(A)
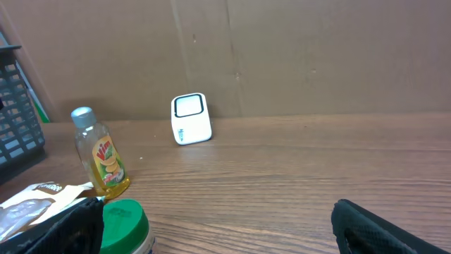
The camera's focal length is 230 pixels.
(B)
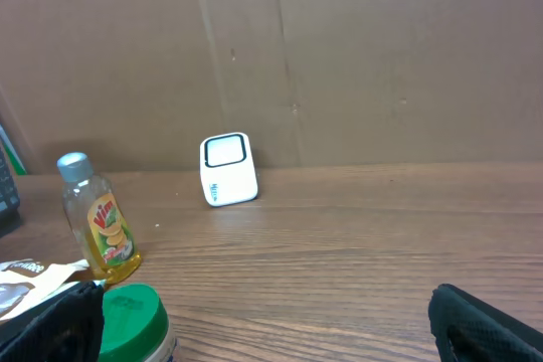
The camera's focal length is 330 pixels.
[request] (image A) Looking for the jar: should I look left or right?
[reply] left
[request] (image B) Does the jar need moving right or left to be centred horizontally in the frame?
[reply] right
